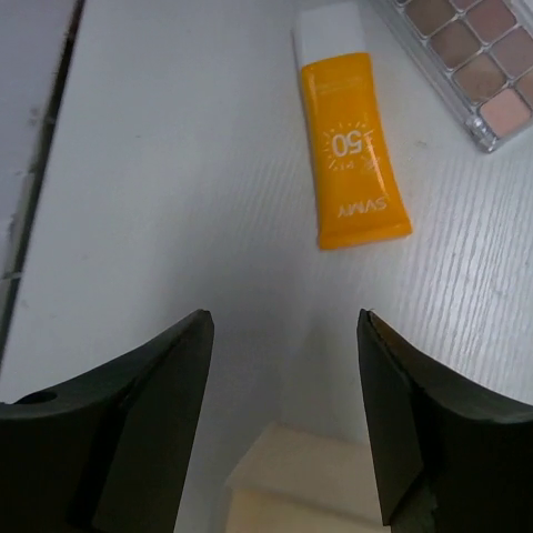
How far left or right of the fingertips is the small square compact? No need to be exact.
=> Right 101 mm
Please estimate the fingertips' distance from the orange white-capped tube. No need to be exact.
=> 84 mm
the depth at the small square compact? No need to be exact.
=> 208 mm
